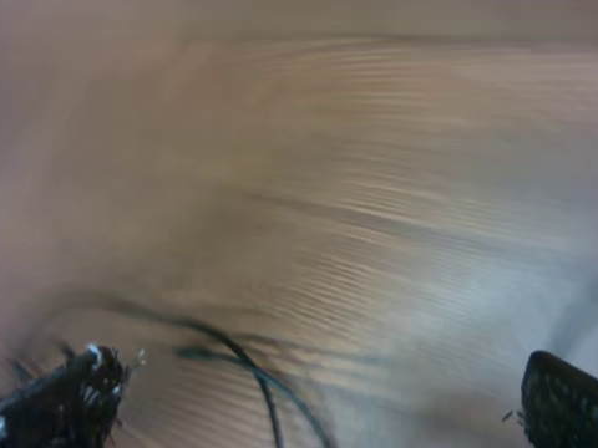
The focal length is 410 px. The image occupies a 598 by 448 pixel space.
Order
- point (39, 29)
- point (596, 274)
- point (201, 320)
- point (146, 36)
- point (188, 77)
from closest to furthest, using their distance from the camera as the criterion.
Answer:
point (596, 274), point (201, 320), point (188, 77), point (146, 36), point (39, 29)

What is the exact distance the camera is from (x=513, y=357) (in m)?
0.235

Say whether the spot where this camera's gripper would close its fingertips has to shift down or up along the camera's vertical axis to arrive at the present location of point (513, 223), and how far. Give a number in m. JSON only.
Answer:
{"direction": "up", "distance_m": 0.035}

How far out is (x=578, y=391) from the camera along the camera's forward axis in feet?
0.235

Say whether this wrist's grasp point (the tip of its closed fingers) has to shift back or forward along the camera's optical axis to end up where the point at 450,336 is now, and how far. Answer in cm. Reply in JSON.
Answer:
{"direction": "forward", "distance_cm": 15.8}

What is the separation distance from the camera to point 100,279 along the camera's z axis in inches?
15.01

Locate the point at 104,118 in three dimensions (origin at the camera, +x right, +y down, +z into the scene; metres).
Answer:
(-0.215, -0.117, 0.461)

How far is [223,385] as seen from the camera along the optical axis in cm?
30.1

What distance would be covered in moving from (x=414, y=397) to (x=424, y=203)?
5.19 inches

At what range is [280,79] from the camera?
38.3cm

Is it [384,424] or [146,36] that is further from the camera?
[146,36]

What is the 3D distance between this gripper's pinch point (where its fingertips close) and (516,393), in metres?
0.192

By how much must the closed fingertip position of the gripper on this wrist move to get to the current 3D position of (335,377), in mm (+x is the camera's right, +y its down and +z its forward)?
(19, 69, 177)

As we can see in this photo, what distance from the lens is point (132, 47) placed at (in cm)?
48.7

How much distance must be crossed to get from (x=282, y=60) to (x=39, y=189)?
30.1 centimetres

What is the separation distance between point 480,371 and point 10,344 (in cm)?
41.0

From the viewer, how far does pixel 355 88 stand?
0.346 metres

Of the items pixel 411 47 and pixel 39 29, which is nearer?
pixel 411 47

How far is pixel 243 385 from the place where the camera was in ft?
0.967

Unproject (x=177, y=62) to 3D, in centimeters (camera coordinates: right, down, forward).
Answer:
(-13.1, -17.5, 44.7)

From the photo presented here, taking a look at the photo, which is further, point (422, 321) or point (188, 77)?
point (188, 77)

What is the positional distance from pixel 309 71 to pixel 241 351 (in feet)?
0.824

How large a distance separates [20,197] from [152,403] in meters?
0.297

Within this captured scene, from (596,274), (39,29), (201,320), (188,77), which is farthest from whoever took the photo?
(39,29)

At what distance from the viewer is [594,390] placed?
6.9 centimetres

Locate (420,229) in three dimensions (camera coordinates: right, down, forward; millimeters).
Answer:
(87, 4, 283)

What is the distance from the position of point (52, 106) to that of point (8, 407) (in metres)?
0.529
